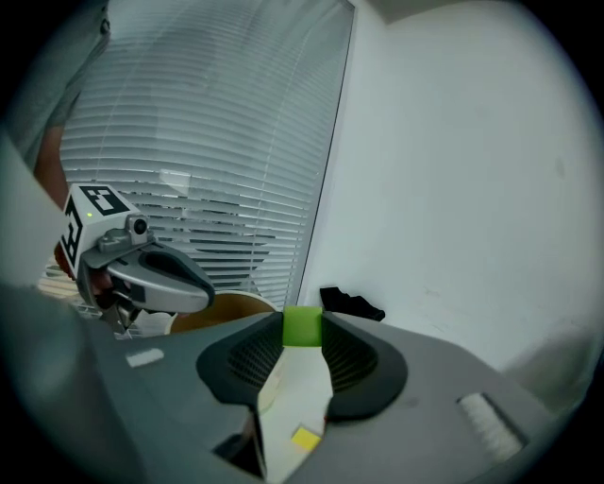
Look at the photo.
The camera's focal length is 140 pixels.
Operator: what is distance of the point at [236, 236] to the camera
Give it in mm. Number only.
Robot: 332
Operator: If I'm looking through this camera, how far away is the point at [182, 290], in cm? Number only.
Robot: 9.7
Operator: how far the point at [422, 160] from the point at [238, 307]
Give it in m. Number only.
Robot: 0.731
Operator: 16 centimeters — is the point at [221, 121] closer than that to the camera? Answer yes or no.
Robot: No.
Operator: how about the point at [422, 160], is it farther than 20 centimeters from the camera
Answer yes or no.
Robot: Yes.
